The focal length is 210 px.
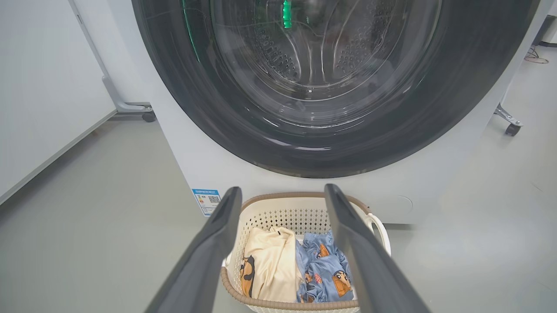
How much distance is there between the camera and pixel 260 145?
38.3 centimetres

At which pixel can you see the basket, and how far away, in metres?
(283, 212), 0.508 metres

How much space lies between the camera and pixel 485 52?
254 millimetres

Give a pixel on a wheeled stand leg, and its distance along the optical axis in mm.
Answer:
(131, 107), 1070 mm

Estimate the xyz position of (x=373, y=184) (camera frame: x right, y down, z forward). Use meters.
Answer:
(0.203, 0.040, 0.460)

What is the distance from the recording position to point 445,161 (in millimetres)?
404

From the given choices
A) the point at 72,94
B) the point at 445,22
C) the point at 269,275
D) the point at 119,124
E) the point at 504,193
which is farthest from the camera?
the point at 119,124

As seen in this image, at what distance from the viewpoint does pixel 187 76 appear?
32.5 cm

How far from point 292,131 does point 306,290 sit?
1.026ft

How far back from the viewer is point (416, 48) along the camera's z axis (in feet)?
0.990

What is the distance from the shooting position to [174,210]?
0.643 meters

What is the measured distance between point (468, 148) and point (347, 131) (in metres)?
0.232

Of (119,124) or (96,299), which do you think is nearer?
(96,299)

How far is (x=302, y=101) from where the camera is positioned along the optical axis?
392 millimetres

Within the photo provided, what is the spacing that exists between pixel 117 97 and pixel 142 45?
95.5 centimetres

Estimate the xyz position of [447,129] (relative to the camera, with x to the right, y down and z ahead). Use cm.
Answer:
(25.5, -5.6, 31.8)

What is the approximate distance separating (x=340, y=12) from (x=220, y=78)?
0.206 metres

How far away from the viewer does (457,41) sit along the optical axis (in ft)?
0.860

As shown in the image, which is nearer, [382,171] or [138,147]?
[382,171]

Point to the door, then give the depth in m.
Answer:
(182, 87), 0.332 m

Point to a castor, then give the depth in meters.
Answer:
(513, 128), 0.855 meters
